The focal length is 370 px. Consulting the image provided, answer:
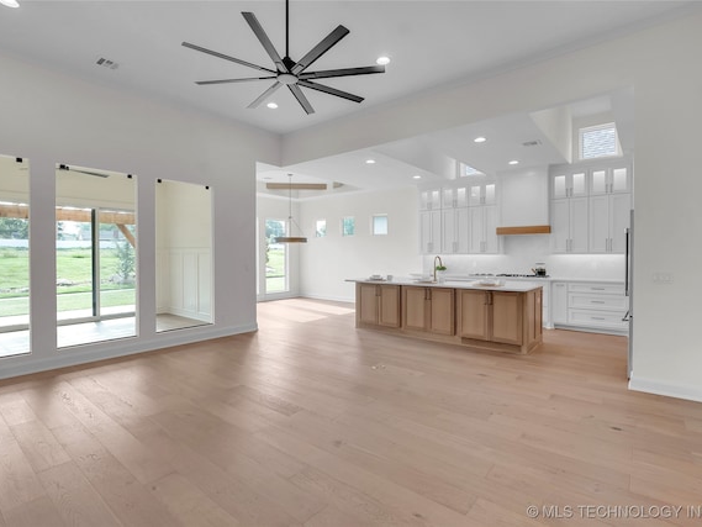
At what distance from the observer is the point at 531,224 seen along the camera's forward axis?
6.93 m

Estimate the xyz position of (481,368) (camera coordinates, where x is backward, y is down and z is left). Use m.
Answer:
(-4.22, 1.21, -1.52)

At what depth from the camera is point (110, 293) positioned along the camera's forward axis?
6485mm

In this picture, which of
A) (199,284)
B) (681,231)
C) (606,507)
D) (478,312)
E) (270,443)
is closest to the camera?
(606,507)

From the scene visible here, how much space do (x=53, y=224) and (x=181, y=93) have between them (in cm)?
235

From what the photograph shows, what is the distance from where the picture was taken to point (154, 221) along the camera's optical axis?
5207mm

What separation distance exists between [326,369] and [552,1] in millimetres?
4208

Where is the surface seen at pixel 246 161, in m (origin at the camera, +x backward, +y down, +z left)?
(-6.36, -1.76, 1.80)

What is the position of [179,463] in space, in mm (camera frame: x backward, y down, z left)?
(-2326, 1255, 1074)

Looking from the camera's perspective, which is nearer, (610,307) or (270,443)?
(270,443)

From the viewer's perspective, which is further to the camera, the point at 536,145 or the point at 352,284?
the point at 352,284

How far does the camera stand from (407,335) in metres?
5.93

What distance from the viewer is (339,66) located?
14.0ft

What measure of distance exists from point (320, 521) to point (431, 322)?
406 cm

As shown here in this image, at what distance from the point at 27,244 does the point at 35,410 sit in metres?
2.14

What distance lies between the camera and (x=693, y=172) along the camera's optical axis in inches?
126

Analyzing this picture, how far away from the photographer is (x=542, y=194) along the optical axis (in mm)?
6783

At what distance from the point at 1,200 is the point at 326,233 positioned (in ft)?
23.4

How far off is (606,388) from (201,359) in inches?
178

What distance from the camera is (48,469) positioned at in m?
2.27

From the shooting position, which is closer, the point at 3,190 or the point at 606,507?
the point at 606,507

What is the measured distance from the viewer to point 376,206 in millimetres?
10003

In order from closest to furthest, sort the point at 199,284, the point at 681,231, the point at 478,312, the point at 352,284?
the point at 681,231 → the point at 478,312 → the point at 199,284 → the point at 352,284
